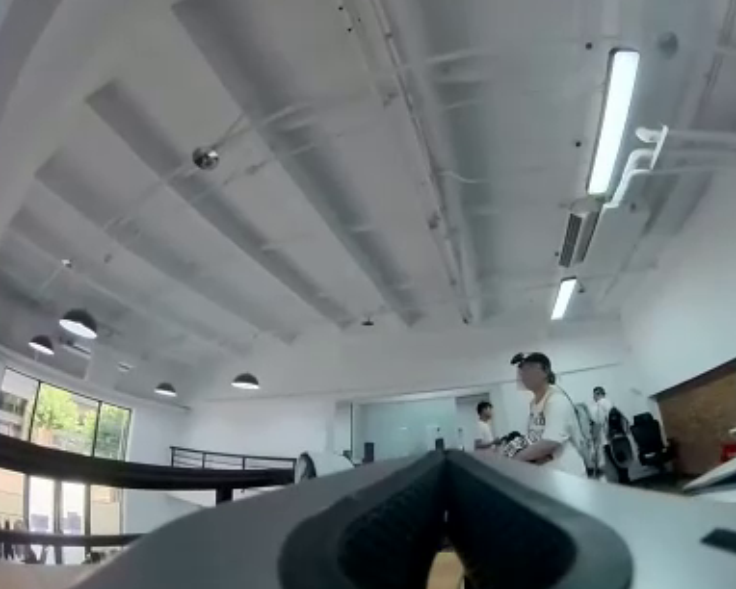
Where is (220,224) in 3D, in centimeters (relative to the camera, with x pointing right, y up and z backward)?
(-192.6, 90.0, -369.5)

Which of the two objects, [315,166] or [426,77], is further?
[315,166]

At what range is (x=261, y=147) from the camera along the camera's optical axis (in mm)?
2597

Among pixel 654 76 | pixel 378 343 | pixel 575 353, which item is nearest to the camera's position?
pixel 654 76

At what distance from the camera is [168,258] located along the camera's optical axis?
4.472 metres

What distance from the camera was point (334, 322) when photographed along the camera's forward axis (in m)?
5.751

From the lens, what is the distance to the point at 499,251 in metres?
3.541

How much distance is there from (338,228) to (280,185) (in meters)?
0.822

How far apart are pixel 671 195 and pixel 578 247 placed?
1.484m

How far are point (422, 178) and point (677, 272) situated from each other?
365.3 centimetres

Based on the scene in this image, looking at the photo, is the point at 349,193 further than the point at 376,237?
No

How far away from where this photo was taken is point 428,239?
12.036 ft

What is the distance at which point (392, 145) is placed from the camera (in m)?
2.577

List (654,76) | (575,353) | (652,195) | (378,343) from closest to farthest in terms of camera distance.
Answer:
(654,76) → (652,195) → (575,353) → (378,343)

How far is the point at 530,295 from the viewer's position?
438.8 cm

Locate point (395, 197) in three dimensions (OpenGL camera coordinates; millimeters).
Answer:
(285, 1083, -3143)

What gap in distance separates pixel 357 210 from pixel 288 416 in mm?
4705

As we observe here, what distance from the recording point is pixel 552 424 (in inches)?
53.18

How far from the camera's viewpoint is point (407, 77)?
1.862 m

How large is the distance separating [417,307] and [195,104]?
4.239 metres

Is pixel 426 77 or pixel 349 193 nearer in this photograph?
pixel 426 77

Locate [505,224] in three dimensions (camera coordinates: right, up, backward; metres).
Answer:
(1.596, 0.857, -3.114)

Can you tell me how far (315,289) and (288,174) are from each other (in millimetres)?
2710
